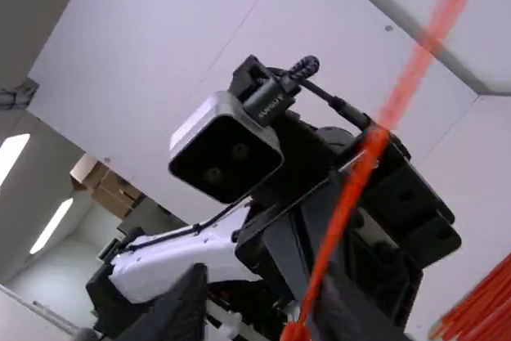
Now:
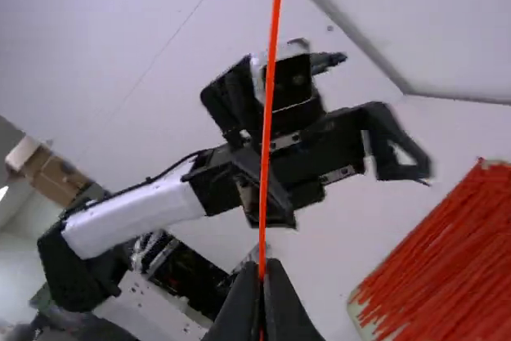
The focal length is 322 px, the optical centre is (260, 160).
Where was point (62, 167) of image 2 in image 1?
[119, 179]
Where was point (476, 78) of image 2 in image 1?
out of view
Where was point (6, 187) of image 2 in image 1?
[71, 199]
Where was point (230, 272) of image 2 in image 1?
hidden
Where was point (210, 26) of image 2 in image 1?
[260, 35]
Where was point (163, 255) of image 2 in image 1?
hidden
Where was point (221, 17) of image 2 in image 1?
[270, 25]
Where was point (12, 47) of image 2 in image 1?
[73, 70]
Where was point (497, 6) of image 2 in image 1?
out of view
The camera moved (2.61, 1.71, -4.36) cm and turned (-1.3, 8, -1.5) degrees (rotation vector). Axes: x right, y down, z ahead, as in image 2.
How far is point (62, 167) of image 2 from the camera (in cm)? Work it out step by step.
Match in image 1: (119, 179)
Lens distortion: small
With the camera's turn undone = (119, 179) rotated by (1.3, -8, 1.5) degrees = (61, 168)
Disparity in x = 61 - 62 = -1 px, too small to triangulate
Estimated depth ≈ 259.8 cm
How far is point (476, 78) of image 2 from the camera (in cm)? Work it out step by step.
Match in image 1: out of view, so can't triangulate
Estimated depth ≈ 66.2 cm
